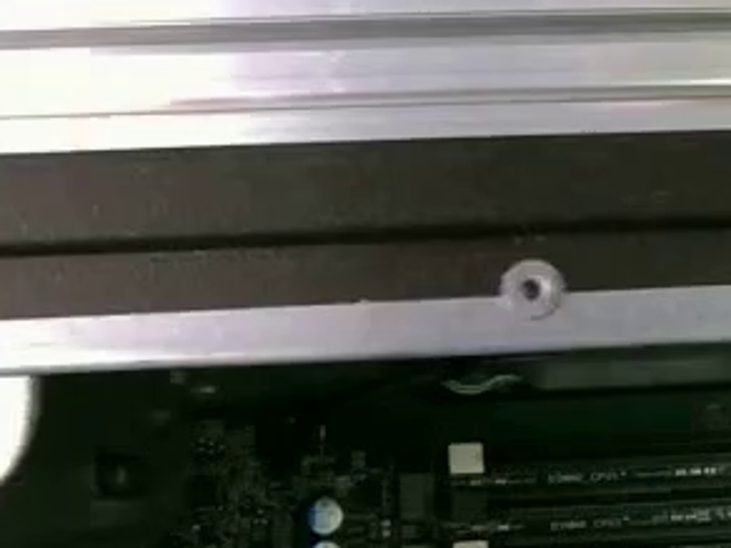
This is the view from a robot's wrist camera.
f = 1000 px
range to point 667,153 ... 0.083 m
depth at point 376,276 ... 0.084 m
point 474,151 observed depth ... 0.084 m
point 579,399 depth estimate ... 0.227 m
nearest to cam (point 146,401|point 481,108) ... point 146,401
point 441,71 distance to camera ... 0.273 m
